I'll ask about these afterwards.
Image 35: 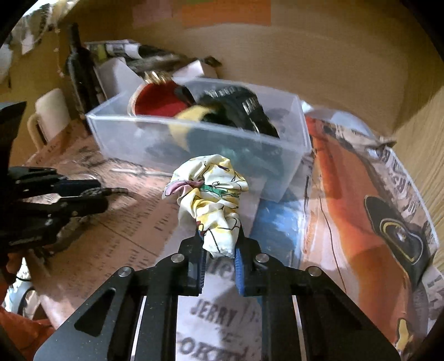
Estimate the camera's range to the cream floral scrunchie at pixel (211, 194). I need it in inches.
4.5
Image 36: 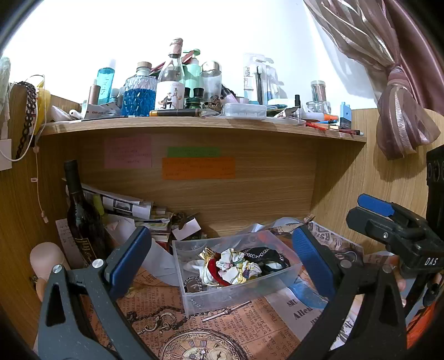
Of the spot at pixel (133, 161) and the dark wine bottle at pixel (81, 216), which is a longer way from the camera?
spot at pixel (133, 161)
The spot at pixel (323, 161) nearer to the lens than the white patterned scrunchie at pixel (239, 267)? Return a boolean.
false
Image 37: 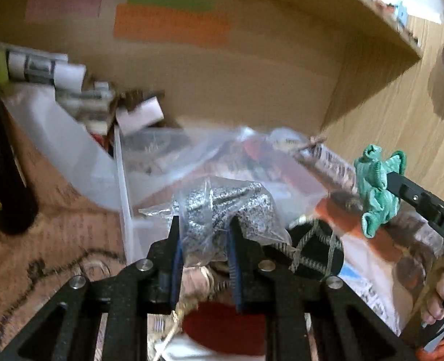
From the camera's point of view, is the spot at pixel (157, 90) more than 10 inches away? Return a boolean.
true
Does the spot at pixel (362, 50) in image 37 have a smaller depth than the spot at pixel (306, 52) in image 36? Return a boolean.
true
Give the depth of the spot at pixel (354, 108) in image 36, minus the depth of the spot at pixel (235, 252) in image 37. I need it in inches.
11.8
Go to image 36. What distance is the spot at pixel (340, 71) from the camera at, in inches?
16.1
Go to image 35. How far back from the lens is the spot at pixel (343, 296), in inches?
1.7
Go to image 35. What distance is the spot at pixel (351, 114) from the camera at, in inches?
10.2
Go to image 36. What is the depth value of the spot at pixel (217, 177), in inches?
19.4
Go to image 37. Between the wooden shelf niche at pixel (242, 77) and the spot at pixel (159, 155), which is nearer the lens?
spot at pixel (159, 155)
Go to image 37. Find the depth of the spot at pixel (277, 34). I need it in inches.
14.7
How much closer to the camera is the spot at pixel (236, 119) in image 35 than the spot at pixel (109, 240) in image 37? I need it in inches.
3.4
